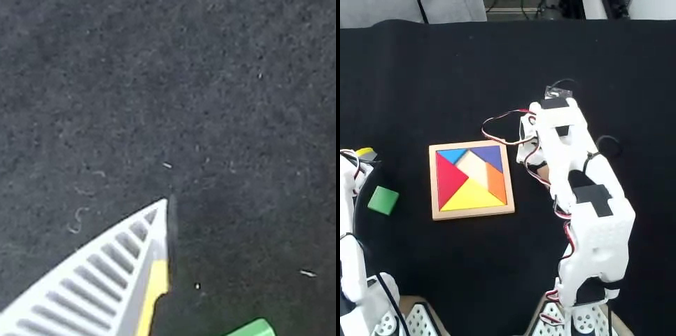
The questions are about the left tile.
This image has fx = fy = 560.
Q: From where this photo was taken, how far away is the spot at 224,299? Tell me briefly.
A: The spot at 224,299 appears at a camera distance of 15.4 cm.
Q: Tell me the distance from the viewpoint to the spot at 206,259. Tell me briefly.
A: Relative to the camera, the spot at 206,259 sits at a depth of 15.2 cm.
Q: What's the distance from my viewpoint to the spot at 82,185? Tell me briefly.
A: The spot at 82,185 is at a depth of 14.6 cm.
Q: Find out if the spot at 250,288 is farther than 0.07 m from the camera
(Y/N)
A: Y
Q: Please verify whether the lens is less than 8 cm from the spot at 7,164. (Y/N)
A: N
